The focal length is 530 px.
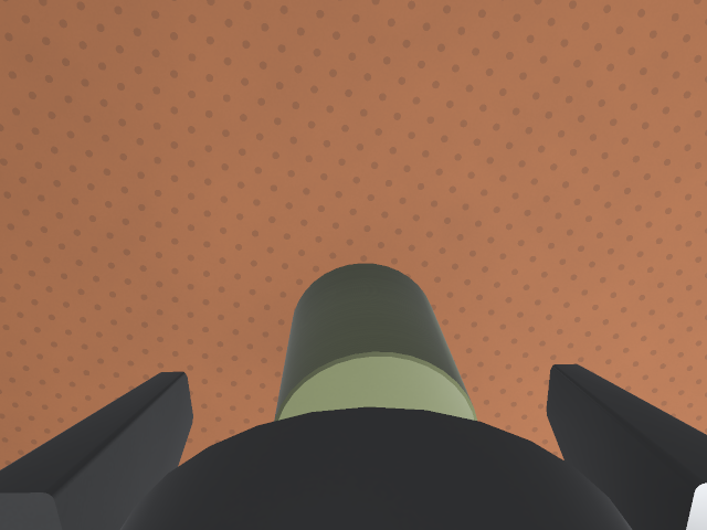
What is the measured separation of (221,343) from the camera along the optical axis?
21.6 cm

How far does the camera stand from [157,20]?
176 mm

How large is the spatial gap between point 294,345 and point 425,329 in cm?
4.2

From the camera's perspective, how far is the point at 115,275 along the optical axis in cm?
20.5

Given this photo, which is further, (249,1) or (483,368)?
(483,368)

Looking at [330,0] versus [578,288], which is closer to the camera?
[330,0]

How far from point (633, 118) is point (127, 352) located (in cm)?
21.2

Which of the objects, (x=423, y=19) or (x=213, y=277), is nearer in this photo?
(x=423, y=19)

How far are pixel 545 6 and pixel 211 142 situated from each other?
0.123 meters

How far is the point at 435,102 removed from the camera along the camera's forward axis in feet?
0.614

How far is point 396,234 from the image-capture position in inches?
7.98

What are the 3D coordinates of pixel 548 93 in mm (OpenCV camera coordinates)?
(68, -60, 187)

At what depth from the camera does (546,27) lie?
180 mm

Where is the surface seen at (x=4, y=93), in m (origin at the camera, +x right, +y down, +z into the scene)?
(-0.119, -0.058, 0.182)

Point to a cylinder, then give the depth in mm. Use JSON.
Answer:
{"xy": [368, 348], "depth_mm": 140}

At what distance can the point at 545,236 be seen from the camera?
0.205 m

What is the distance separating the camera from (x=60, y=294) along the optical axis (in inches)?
8.12

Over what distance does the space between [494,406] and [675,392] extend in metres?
0.078
